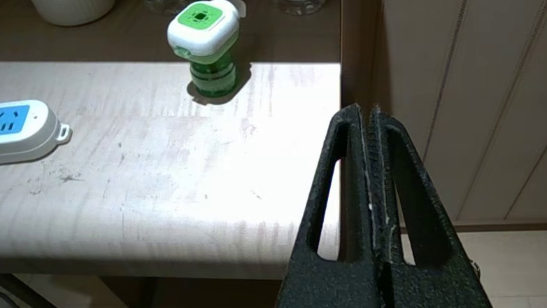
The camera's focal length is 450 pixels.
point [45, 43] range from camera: 53cm.
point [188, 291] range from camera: 111cm.
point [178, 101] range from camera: 44cm.
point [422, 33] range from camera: 59cm.
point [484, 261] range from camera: 109cm.
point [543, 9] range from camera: 54cm.
